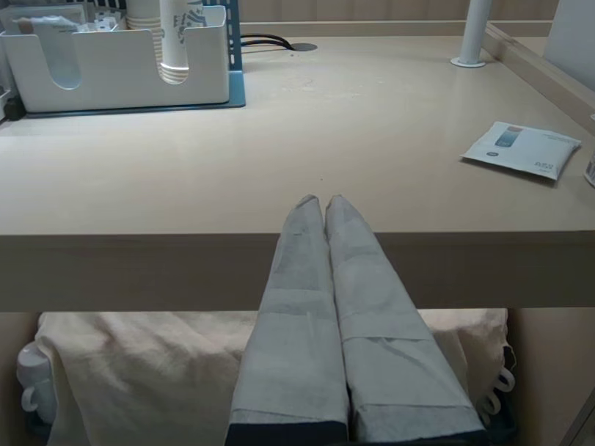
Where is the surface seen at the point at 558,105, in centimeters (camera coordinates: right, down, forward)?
(34.9, -15.7, 65.6)

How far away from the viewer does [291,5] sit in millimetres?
957

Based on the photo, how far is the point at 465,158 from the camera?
1.746ft

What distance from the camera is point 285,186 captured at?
1.571ft

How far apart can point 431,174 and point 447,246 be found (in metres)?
0.10

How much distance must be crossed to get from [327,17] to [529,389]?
763mm

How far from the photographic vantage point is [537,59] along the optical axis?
0.76 m

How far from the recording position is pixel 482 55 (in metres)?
0.86

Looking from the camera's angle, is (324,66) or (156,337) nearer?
(156,337)

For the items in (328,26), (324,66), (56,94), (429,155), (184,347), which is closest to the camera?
(429,155)

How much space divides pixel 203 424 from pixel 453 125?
56.1 centimetres

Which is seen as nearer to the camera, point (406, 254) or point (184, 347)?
point (406, 254)

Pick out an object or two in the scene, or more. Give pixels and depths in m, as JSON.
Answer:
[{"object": "beige table", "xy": [105, 181], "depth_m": 0.485}]

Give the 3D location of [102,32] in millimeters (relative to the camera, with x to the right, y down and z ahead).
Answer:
(-240, -233, 585)

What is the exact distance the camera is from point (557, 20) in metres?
0.73

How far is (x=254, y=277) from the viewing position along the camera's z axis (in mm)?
442

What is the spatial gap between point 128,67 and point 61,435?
1.825ft

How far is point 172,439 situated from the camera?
72.9cm
